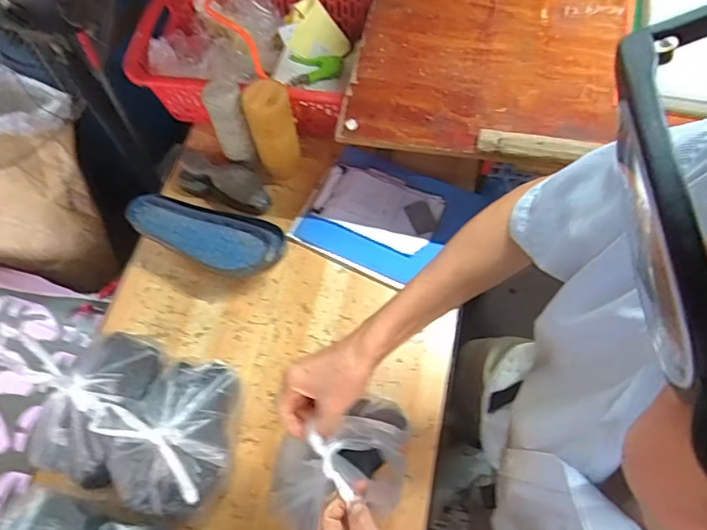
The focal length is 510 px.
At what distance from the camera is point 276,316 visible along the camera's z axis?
889 mm

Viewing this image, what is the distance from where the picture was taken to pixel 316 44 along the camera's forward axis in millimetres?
1123

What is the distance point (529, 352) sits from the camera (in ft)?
2.529

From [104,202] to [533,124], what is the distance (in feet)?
4.245

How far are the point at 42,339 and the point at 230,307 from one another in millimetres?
700

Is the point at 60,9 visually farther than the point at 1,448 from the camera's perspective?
No

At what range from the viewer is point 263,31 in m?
1.097

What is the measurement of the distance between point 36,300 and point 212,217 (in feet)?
2.521

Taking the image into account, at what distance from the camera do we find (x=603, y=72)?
2.557 feet

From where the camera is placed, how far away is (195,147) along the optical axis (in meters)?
1.041

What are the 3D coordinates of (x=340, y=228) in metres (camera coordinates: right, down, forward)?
(-0.025, -0.067, 0.943)

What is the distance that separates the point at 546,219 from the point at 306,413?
0.326 m

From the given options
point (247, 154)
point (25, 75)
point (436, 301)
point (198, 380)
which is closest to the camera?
point (436, 301)

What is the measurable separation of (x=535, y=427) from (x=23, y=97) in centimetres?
152.5

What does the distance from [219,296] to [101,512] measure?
373 millimetres

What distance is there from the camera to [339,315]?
0.881 metres

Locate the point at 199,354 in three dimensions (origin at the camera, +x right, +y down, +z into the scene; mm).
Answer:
(-263, 153, 863)

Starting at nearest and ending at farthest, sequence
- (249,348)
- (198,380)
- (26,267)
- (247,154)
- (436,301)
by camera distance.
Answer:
(436,301), (198,380), (249,348), (247,154), (26,267)

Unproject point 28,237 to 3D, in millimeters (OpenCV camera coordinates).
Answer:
(-924, -77, 1441)

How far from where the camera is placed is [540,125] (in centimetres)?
75.2

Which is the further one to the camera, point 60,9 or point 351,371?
point 60,9

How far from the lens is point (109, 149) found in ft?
4.733

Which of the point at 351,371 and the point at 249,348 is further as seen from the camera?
the point at 249,348
